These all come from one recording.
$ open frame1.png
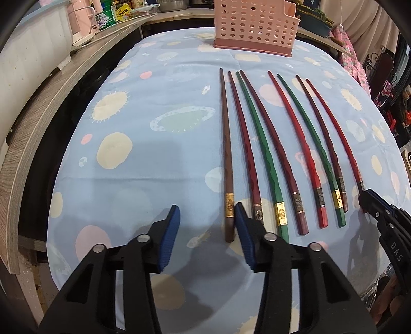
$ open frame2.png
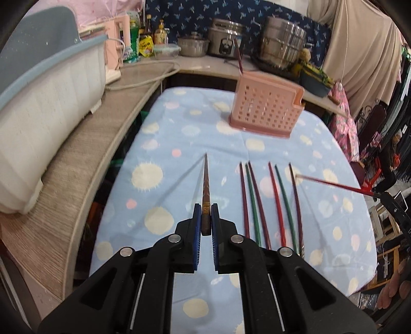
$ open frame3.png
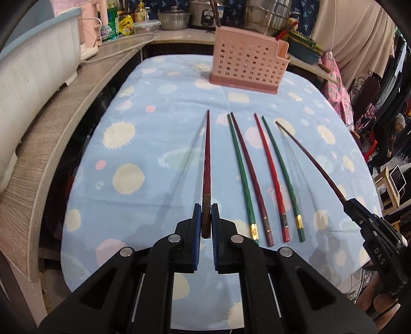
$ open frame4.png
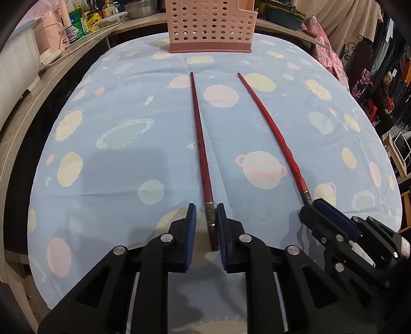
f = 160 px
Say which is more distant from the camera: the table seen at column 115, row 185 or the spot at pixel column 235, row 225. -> the table seen at column 115, row 185
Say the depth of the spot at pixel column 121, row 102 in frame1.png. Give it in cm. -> 19.2 centimetres
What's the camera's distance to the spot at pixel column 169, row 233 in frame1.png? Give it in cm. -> 8.7 centimetres
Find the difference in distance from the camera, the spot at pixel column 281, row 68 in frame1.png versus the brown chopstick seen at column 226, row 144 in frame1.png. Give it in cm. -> 7.4 centimetres
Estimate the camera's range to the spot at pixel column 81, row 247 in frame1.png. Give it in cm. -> 10.6 centimetres
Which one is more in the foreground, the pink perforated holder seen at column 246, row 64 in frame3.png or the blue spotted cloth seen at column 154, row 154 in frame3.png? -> the blue spotted cloth
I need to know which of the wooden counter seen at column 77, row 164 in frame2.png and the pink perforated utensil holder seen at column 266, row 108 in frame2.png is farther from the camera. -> the pink perforated utensil holder
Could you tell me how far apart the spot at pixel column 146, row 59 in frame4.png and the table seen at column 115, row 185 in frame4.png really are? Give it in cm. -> 27.4 centimetres
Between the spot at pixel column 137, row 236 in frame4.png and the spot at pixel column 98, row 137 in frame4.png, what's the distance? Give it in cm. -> 12.9 centimetres
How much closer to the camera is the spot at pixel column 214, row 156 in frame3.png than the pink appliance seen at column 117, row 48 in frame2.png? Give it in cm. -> 19.6 centimetres
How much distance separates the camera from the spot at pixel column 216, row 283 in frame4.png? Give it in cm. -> 10.0 centimetres
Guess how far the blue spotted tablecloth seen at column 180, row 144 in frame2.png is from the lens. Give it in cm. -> 34.5 centimetres
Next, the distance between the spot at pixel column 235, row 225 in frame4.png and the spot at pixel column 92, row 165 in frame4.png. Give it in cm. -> 15.9 centimetres
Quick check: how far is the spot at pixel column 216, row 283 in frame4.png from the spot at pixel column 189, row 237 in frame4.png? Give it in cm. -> 5.6 centimetres
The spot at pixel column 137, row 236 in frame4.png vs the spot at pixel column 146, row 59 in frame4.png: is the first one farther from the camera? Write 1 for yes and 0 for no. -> 0
